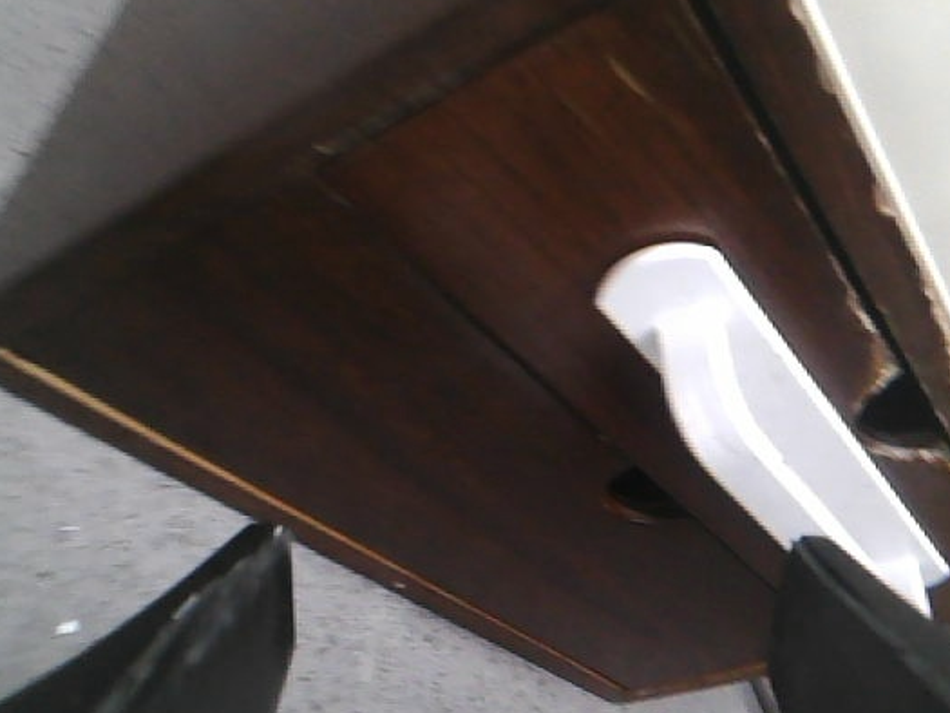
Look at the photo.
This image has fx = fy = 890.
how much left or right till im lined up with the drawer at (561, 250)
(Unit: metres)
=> right: 0.006
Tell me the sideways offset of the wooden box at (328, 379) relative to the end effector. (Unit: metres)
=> left: 0.054
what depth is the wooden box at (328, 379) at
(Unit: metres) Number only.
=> 0.231
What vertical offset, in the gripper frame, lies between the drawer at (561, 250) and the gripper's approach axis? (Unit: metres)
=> up: 0.022
